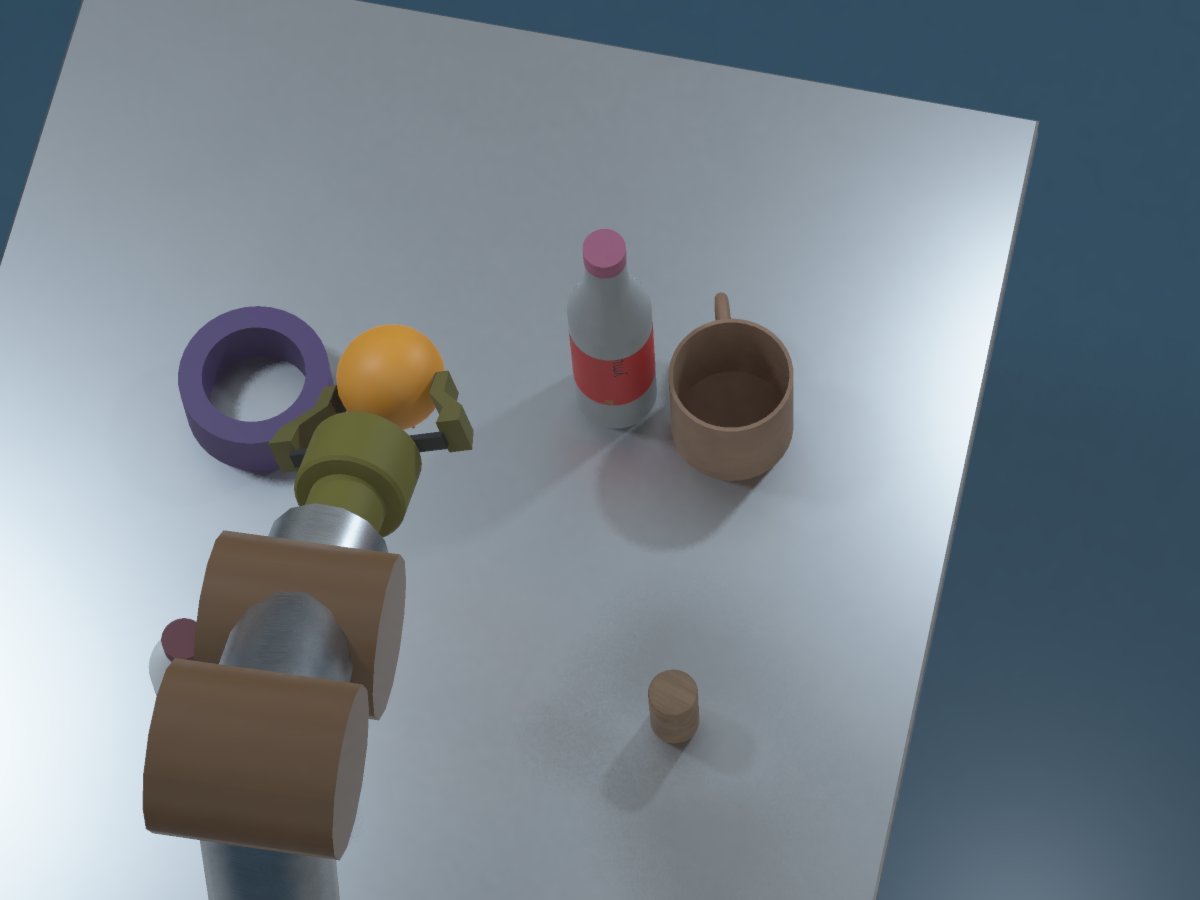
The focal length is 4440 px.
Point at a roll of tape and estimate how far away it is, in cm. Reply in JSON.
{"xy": [231, 348], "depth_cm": 325.8}
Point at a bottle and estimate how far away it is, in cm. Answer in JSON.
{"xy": [611, 336], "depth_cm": 311.5}
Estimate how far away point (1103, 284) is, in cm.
414.5
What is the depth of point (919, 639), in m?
3.169
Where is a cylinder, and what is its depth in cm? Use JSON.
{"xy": [673, 706], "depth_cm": 309.6}
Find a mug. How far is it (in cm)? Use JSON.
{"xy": [731, 397], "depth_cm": 324.9}
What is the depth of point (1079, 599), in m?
4.014
